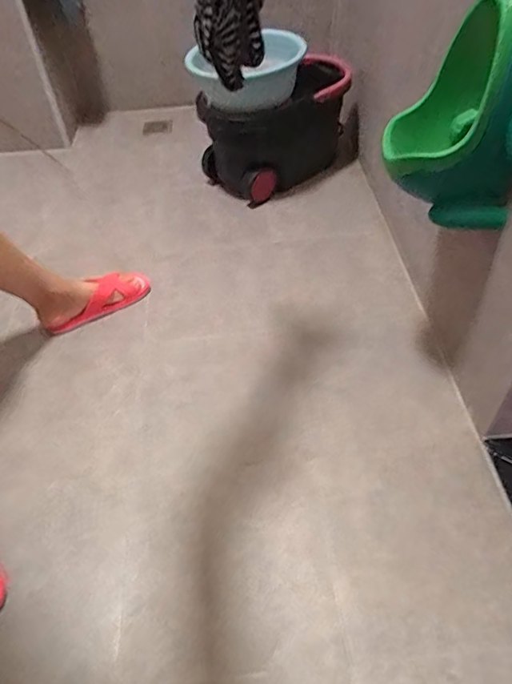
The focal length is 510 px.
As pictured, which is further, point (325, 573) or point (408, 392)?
point (408, 392)

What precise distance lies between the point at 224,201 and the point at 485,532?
98.6 cm

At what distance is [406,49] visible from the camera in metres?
1.14

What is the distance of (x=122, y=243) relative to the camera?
1305 millimetres

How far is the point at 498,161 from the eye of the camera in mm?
672

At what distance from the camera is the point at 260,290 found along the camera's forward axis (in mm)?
1140

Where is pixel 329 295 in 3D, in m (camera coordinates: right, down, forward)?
(0.161, -0.101, 1.115)

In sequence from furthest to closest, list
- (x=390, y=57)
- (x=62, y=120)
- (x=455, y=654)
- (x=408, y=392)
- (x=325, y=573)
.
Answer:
(x=62, y=120) → (x=390, y=57) → (x=408, y=392) → (x=325, y=573) → (x=455, y=654)

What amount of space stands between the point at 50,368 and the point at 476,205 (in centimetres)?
82.9

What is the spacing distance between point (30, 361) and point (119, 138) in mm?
890

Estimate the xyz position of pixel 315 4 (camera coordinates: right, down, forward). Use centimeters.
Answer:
(16.1, -91.2, 137.1)

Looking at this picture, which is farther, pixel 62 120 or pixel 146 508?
pixel 62 120

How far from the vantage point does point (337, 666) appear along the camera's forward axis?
654 mm

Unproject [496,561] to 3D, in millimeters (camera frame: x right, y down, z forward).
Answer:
(345, 315, 728)

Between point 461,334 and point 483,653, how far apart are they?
489 millimetres

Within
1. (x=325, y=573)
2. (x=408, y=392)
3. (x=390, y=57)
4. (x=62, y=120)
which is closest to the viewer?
(x=325, y=573)

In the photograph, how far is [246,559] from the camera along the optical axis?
753 mm

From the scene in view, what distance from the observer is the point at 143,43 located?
1557mm

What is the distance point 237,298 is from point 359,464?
1.516ft

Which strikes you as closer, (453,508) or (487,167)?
(487,167)

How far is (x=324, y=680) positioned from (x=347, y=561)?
154 millimetres

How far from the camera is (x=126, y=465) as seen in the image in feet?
2.86

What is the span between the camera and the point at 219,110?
117.8cm
